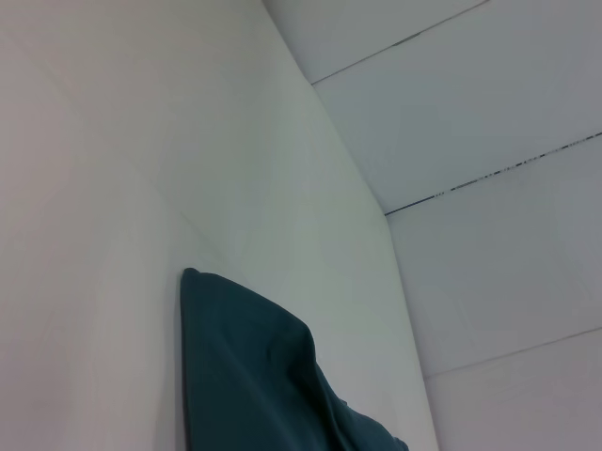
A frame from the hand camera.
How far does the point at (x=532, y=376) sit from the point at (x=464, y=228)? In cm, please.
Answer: About 31.4 cm
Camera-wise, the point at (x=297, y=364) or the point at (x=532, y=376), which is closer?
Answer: The point at (x=297, y=364)
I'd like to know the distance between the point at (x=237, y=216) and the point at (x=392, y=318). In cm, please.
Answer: About 50.9 cm
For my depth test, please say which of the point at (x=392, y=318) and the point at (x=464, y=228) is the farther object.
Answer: The point at (x=464, y=228)
